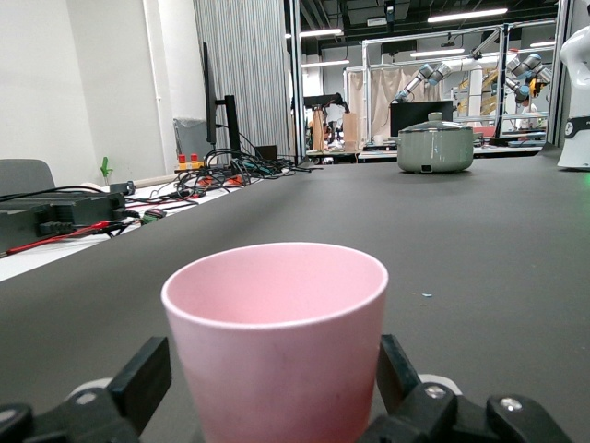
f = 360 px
### What's the z-distance of the spot at [187, 114] from the camera?
It's about 109.2in away.

### How much more remote from the camera is the spot at [99, 70] than the spot at [152, 427]?
96.6in, approximately.

### Find the depth of the spot at [430, 152].
The camera is 44.3in from the spot at [430, 152].

### how far away is the spot at [36, 389] from the camera in this shot
Looks like 7.8in.

### Distance of the spot at [287, 85] from the lens?
Around 113.9in.

